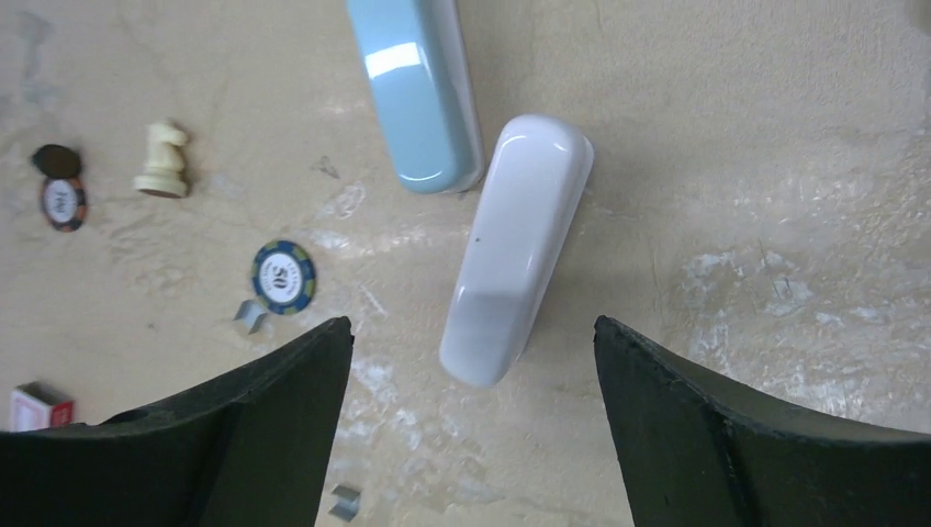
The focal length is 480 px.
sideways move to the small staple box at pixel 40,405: left 28 centimeters
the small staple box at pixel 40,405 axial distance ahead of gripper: 6 centimeters
